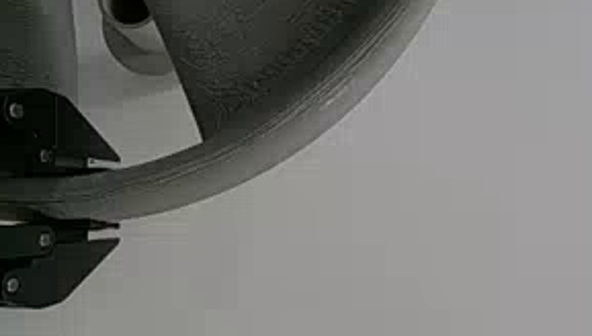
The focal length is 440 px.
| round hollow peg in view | Yes. |
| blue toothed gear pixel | Not in the image. |
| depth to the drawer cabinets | No drawer cabinets visible. |
